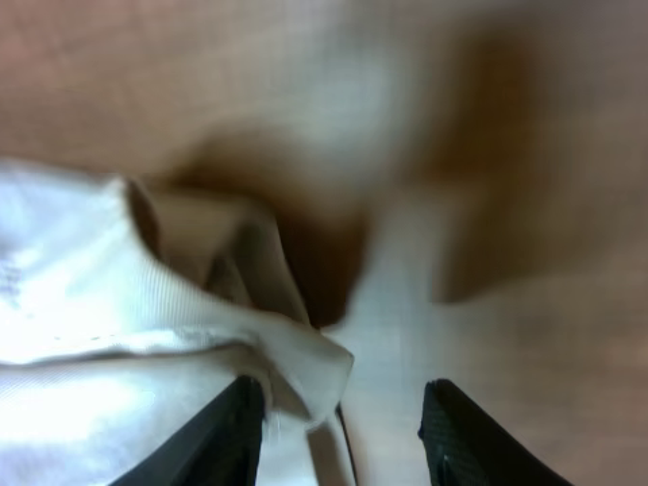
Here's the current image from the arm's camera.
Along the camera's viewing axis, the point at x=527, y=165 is 4 inches out.
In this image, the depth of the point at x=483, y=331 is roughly 4 inches.
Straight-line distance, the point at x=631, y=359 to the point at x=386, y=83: 4 inches.
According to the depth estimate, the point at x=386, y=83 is 4 inches from the camera.
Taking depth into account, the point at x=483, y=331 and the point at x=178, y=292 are 3 inches apart.
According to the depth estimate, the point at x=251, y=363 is 5 inches from the camera.
